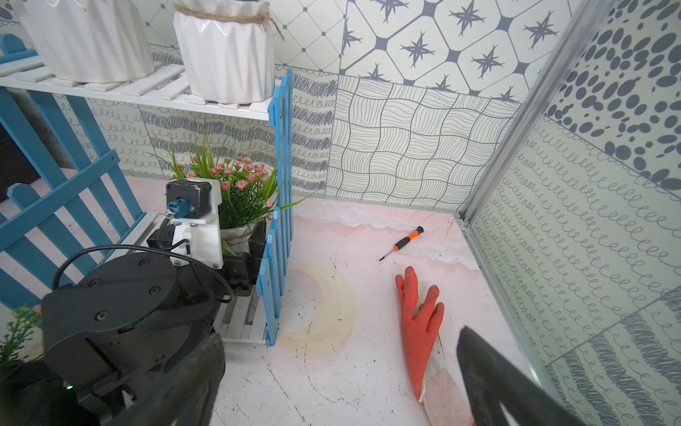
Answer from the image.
Input: what's the forward distance to the orange glove located at (419, 327) from the fingertips along the gripper's axis
Output: Approx. 0.190 metres
Input: How big is the gap between the gripper tips and the blue-framed white slatted rack located at (161, 87)?
Output: Approx. 0.302 metres
Input: Relative to the gripper, is the orange glove located at (419, 327) on the left? Answer yes or no.
Output: No
